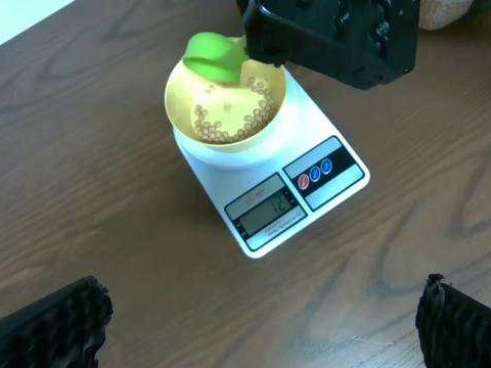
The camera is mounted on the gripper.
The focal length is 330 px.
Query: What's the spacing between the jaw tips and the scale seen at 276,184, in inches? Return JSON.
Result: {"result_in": 9.9}
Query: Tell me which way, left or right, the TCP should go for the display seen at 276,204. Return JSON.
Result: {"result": "right"}
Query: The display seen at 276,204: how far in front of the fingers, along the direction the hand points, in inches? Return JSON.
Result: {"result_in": 8.9}
